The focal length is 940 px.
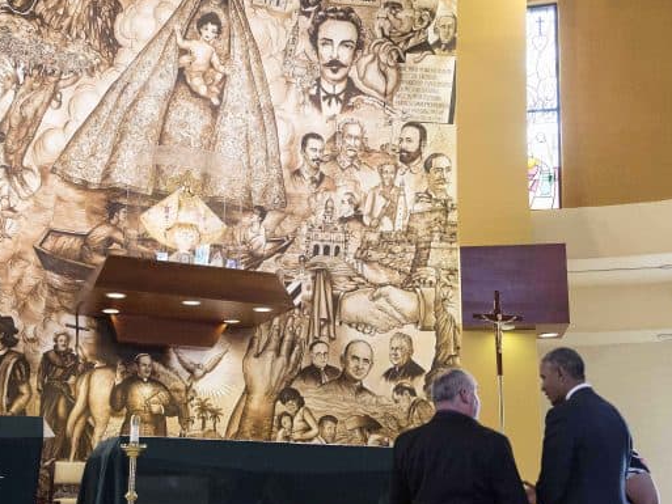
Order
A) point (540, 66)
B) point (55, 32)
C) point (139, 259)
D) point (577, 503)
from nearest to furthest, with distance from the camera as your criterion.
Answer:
1. point (577, 503)
2. point (139, 259)
3. point (55, 32)
4. point (540, 66)

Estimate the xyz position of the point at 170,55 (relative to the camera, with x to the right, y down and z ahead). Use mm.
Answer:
(-1842, -2192, 10532)

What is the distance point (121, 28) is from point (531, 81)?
224 inches

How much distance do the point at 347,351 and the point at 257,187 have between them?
2.07 m

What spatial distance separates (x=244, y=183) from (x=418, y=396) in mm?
3012

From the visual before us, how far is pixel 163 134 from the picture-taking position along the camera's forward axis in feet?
33.8

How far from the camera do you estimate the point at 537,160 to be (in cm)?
1268

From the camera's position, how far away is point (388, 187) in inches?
421

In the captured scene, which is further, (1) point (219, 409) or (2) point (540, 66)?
(2) point (540, 66)

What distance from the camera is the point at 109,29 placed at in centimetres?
1035

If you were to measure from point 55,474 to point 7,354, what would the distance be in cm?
127

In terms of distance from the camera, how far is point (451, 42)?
1111 cm

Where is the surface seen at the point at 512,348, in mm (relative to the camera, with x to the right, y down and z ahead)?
(1891, 1037, 10077)

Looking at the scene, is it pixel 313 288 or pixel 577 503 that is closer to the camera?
pixel 577 503

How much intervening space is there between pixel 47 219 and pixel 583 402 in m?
7.05

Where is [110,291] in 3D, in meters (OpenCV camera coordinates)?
(-1.98, 0.35, 8.26)

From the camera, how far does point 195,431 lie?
31.6 feet

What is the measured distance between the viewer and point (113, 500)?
530 centimetres

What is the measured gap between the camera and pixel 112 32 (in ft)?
34.0

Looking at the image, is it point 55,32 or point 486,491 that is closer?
point 486,491

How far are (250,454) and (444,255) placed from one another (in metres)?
5.25

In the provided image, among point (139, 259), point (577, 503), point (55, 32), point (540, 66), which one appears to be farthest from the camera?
point (540, 66)

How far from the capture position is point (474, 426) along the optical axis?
4.02 m
